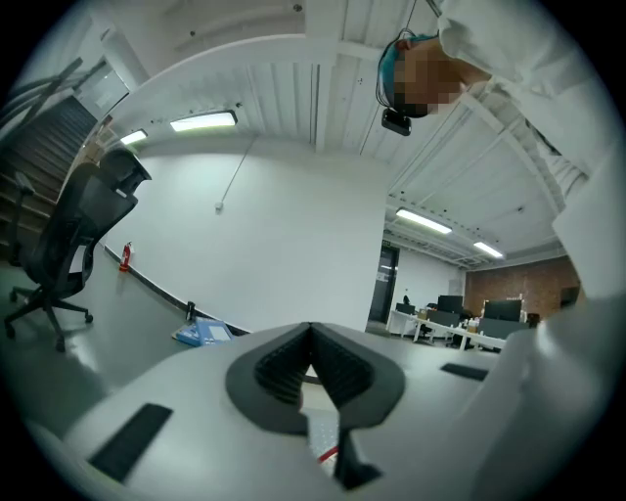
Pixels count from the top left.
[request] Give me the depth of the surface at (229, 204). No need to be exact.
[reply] 155 cm.
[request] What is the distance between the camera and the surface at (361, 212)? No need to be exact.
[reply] Maybe 156 cm.
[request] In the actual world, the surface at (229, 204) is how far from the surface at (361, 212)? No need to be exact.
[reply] Looks like 152 cm.
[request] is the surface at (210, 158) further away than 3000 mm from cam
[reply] no
